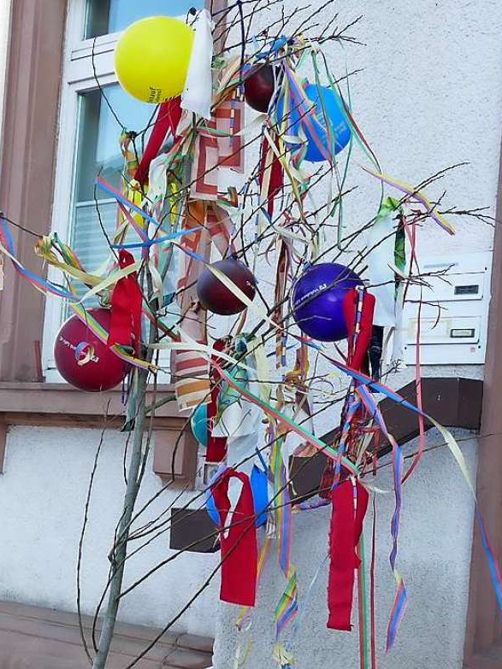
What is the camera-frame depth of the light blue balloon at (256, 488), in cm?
307.2
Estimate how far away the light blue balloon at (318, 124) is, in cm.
284.4
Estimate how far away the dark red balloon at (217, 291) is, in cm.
261.9
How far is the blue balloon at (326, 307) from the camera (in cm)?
270.1
